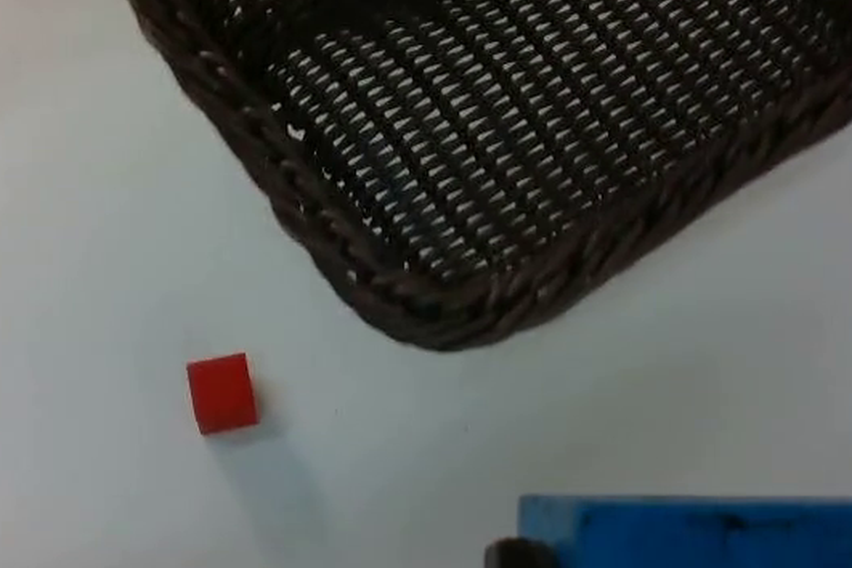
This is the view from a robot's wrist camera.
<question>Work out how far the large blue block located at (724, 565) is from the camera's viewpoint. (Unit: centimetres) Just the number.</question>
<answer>9.4</answer>
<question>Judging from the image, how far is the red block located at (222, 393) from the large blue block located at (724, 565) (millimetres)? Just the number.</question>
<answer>395</answer>
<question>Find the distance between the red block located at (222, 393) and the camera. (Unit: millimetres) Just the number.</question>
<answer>473</answer>
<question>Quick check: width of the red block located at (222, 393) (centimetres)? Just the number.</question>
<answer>3.0</answer>
